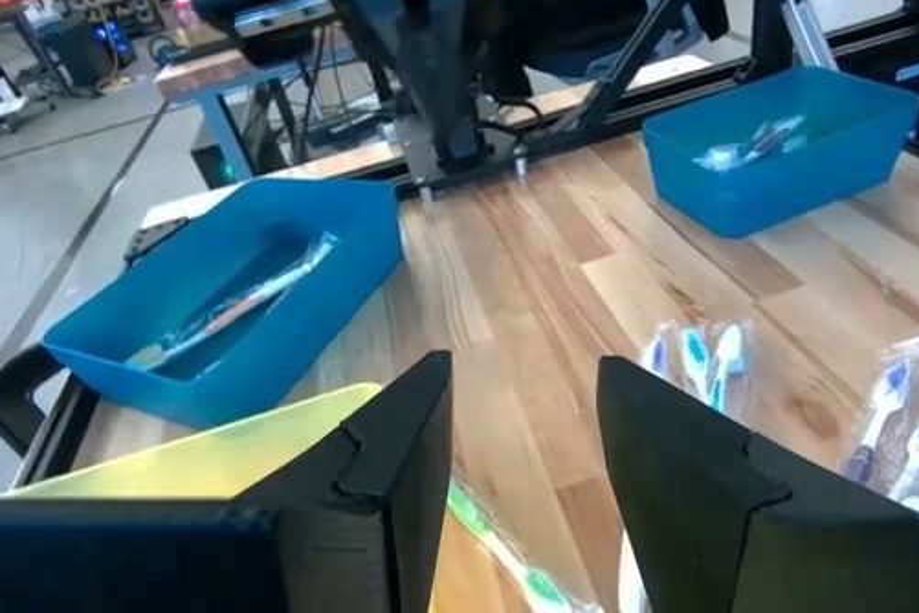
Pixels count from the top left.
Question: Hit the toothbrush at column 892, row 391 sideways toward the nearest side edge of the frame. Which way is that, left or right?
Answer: Right.

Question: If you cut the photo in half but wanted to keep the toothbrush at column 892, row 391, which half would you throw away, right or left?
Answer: Left.

